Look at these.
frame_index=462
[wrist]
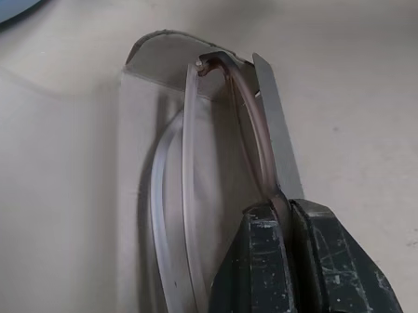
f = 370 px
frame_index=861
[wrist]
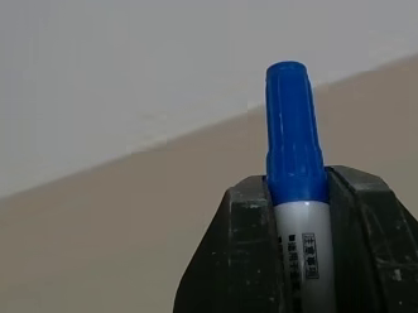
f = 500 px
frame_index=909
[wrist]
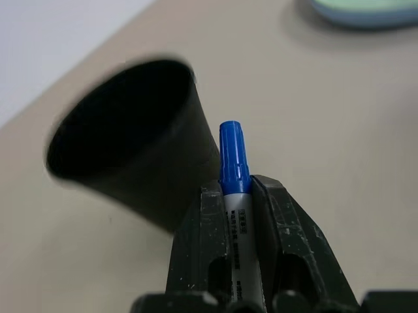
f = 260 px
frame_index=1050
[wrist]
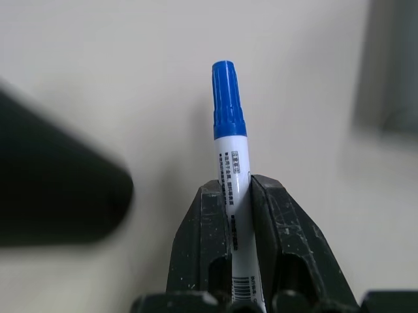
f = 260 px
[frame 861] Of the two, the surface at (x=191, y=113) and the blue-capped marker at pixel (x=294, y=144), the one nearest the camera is the blue-capped marker at pixel (x=294, y=144).
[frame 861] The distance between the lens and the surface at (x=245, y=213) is 3.0 inches.
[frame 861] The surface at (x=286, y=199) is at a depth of 3.6 inches.
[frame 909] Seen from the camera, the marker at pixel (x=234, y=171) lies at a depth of 3.9 inches.
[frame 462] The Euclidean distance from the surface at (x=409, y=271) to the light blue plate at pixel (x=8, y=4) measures 6.7 inches.
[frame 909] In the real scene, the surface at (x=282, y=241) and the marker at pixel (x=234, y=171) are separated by 1.6 inches, point to point.
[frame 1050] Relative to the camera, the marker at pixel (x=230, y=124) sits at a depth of 3.9 inches.
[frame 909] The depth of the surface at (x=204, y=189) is 3.4 inches.
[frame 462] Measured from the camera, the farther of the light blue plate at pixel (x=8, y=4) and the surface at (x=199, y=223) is the light blue plate at pixel (x=8, y=4).
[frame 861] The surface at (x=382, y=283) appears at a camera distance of 2.5 inches.
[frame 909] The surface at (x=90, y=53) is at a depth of 19.5 inches.
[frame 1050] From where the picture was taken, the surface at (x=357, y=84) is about 5.0 inches away.
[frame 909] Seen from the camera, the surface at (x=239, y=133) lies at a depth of 4.4 inches.
